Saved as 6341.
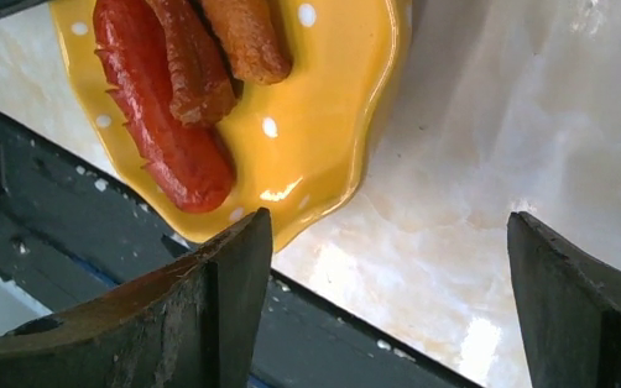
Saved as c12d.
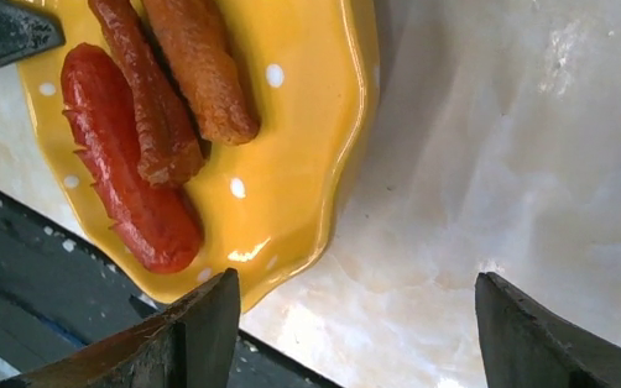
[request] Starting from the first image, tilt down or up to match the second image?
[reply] up
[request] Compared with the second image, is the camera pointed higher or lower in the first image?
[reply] lower
